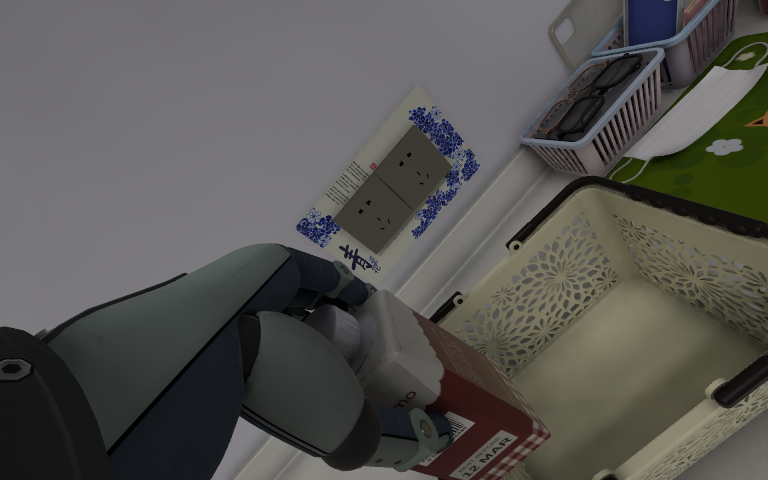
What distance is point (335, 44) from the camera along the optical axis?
1.213 ft

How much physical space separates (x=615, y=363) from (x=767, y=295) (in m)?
0.135

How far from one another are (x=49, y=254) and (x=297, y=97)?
32.3 cm

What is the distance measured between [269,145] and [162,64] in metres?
0.124

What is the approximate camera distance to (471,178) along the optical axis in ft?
1.632

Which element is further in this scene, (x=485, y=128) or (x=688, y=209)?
(x=485, y=128)

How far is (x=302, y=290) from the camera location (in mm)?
147

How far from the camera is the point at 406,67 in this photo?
0.406 meters

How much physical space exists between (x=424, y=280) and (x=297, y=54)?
0.359 m

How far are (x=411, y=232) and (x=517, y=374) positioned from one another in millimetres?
237

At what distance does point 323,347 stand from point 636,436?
0.330 meters

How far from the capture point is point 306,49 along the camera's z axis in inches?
14.24

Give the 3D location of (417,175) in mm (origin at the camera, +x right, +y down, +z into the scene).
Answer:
(48, -92, 452)

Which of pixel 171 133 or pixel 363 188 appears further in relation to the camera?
pixel 363 188

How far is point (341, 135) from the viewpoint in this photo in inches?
16.05

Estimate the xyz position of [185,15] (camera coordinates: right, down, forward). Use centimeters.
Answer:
(-19.9, -22.5, 31.6)

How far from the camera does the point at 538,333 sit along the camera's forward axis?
1.145 feet

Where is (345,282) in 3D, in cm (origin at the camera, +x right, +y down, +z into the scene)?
(-1.8, 2.0, 14.8)

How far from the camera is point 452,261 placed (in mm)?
523

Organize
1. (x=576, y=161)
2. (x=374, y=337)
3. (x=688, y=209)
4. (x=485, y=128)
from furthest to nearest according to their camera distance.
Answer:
(x=485, y=128) → (x=576, y=161) → (x=688, y=209) → (x=374, y=337)

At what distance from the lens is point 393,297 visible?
15.1 centimetres

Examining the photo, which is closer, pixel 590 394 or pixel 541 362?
pixel 590 394

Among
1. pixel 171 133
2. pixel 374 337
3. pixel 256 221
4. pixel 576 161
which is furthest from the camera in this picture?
pixel 576 161
